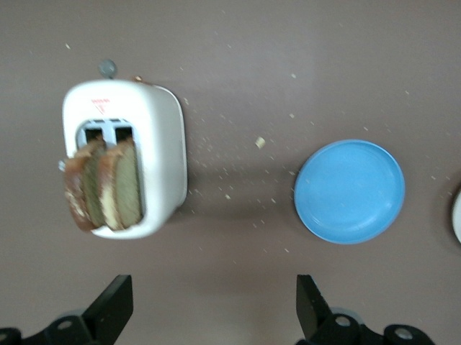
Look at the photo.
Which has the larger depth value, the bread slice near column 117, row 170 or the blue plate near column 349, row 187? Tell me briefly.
The blue plate, by depth.

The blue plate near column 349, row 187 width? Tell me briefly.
Looks like 20.0 centimetres.

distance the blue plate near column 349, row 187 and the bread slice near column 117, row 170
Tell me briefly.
roughly 41.4 centimetres

